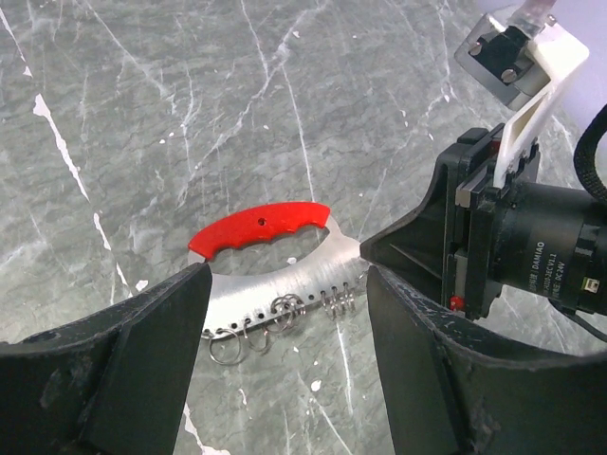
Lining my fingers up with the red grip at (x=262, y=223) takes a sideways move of 1.4 in to the left.
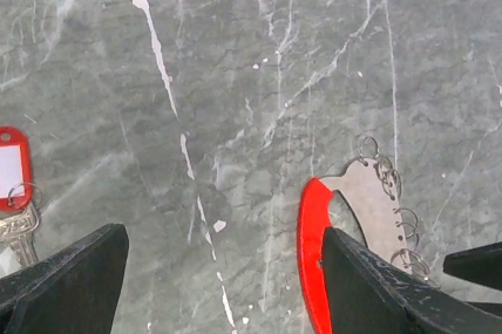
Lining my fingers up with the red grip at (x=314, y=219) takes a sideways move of 1.9 in to the right.
